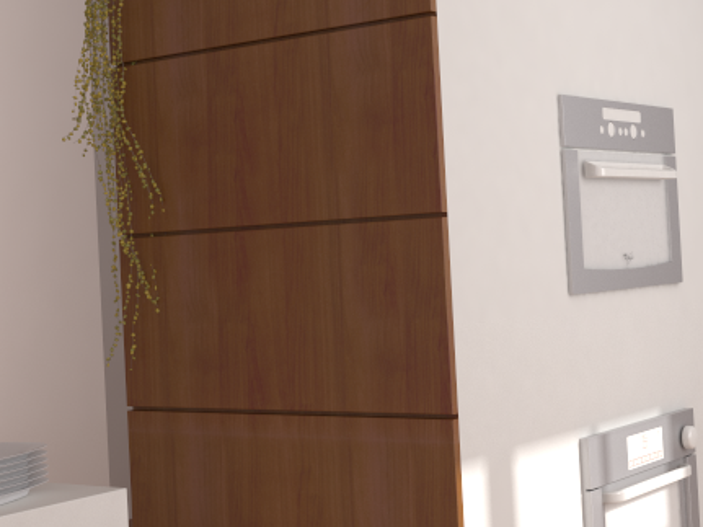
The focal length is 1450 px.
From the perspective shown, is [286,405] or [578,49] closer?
[286,405]

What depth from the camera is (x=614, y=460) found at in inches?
133

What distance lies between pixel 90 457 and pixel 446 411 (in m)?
3.35

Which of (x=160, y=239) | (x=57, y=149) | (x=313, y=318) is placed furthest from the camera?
(x=57, y=149)

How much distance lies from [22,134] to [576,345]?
349 centimetres

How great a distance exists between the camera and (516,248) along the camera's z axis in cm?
309

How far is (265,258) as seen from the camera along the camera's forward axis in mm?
3129

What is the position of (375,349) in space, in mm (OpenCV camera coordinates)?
(50, 176, 2963)

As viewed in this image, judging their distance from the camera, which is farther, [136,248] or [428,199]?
[136,248]

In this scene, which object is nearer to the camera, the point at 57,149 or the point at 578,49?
the point at 578,49

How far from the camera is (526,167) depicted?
3136 mm

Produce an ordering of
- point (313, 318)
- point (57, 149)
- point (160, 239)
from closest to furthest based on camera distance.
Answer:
point (313, 318) → point (160, 239) → point (57, 149)

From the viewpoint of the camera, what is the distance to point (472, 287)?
9.63ft

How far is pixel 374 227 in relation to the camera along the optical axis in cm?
296

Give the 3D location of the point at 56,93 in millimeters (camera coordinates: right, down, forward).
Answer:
(-1222, -704, 5992)

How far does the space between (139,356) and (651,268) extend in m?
1.28

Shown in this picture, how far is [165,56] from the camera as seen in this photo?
10.8ft

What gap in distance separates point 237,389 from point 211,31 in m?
0.79

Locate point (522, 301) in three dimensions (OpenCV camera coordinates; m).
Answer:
(0.37, 0.08, 3.10)

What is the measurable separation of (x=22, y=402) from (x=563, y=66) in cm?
359

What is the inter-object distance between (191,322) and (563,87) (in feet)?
3.28

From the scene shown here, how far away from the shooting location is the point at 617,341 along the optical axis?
3458 mm

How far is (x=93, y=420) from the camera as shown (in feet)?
19.4
